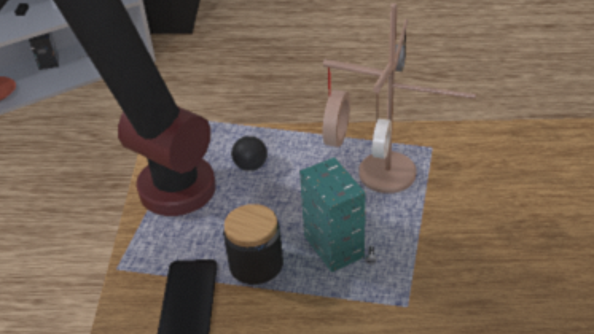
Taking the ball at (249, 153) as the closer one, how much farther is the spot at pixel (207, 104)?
1.24 m

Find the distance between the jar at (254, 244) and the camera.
1.18 m

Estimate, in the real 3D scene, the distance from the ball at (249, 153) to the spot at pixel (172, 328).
0.36 m

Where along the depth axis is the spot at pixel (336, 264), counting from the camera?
1.25 m

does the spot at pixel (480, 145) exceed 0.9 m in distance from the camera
Yes

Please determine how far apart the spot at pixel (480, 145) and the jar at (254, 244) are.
0.54 m

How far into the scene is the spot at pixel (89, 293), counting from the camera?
2.07 m

